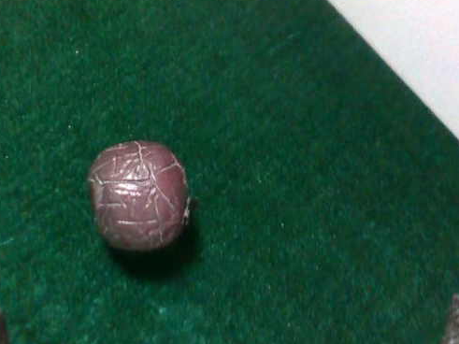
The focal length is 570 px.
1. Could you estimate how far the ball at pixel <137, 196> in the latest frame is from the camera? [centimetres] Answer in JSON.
{"result_cm": 28.0}
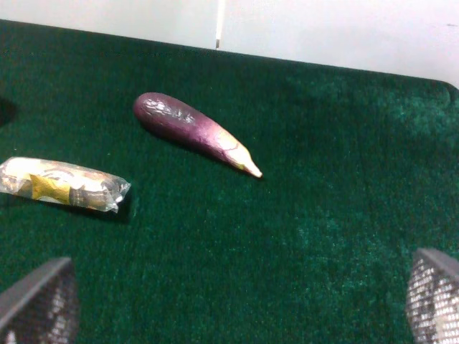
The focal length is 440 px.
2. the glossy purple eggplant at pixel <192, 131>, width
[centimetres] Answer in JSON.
{"result_cm": 4.1}
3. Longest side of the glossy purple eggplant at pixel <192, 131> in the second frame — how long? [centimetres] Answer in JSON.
{"result_cm": 14.5}
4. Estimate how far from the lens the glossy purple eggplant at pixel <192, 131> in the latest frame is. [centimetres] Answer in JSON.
{"result_cm": 49.5}
